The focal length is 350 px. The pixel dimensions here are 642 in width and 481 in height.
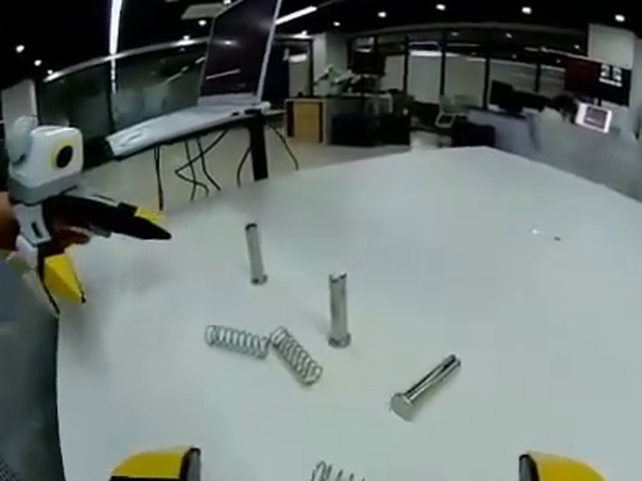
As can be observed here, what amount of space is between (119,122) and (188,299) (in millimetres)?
6142

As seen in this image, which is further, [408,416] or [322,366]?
[322,366]

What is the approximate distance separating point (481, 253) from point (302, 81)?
6185mm

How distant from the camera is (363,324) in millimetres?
269

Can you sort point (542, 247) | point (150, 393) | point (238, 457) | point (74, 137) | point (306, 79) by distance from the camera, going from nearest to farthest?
point (238, 457), point (150, 393), point (74, 137), point (542, 247), point (306, 79)

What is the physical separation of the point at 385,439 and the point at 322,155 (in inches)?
180.22

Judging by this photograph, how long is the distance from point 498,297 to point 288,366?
0.202 metres

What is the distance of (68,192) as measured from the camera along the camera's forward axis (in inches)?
11.72

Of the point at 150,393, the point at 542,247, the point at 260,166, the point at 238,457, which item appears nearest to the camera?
the point at 238,457

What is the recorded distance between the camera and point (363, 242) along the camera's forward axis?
40.6cm

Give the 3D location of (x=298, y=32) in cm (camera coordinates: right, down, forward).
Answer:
(-49.0, -384.9, 555.3)

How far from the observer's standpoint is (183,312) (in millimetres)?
297

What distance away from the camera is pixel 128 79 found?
4.849 meters

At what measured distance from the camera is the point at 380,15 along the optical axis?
5342mm

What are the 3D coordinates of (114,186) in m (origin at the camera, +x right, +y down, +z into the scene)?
(-2.568, -0.785, 3.784)

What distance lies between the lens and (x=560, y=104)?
8.487 ft

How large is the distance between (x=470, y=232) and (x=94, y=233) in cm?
45.8

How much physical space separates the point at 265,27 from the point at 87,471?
0.625m

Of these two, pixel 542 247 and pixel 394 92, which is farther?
pixel 394 92

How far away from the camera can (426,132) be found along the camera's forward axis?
16.894 ft

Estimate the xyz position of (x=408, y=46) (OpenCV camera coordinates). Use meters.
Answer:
(1.396, -3.465, 5.307)

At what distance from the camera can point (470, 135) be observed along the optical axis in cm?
434.9

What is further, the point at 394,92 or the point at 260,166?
the point at 394,92
